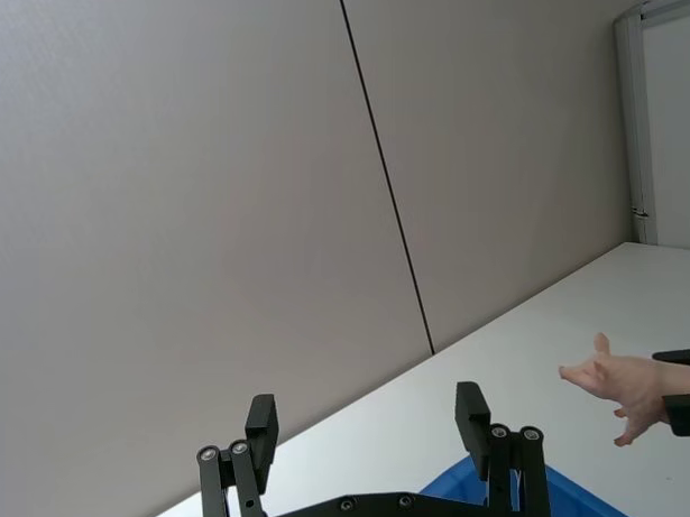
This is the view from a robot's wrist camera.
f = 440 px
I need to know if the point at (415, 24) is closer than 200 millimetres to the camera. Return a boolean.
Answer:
false
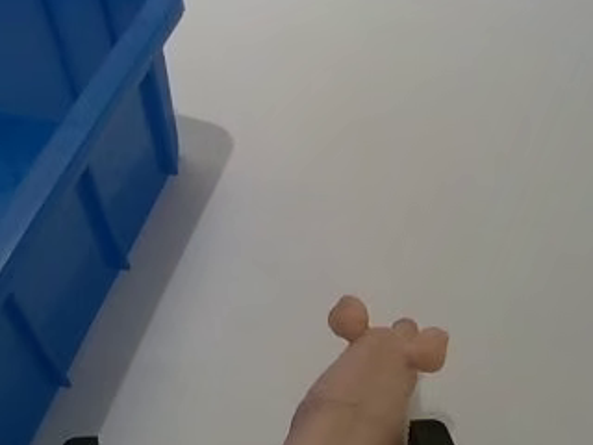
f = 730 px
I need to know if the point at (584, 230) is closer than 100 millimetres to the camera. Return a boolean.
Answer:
false
